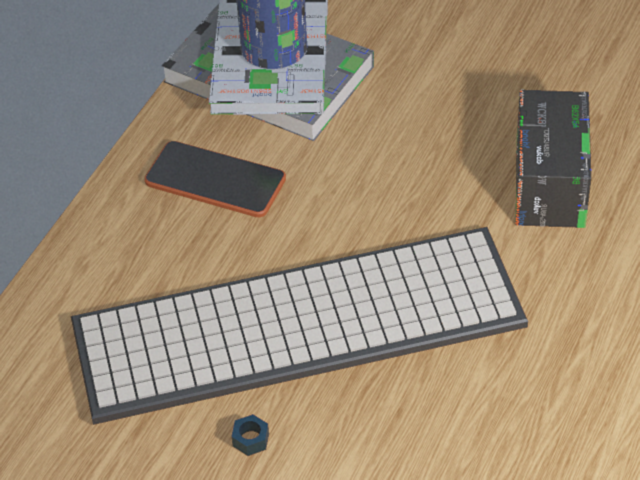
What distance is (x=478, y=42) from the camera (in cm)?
201.8

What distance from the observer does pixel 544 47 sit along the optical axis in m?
2.01

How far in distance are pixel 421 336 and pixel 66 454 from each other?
0.36 meters

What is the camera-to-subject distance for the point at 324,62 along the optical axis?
1.94 meters

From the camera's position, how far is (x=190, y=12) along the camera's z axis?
123.62 inches

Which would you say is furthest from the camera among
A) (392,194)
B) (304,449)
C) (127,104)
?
(127,104)

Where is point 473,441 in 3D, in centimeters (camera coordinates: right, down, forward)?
(14.4, 18.9, 165.3)

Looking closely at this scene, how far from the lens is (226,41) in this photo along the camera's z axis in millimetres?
1970

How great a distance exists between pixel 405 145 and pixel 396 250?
0.17 m

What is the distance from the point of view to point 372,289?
175.7cm

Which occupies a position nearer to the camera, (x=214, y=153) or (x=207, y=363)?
(x=207, y=363)

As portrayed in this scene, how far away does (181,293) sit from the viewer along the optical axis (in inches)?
69.53

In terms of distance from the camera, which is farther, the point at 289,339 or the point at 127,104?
the point at 127,104

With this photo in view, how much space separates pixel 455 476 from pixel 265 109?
49.4cm

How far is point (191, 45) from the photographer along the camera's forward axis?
1992 millimetres

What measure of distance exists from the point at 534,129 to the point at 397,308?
0.798 ft

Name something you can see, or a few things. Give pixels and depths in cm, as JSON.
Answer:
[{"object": "box", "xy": [553, 159], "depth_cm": 178.6}, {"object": "phone", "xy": [215, 178], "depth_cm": 187.8}]

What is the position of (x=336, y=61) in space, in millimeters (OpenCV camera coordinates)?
(18, -199, 1967)
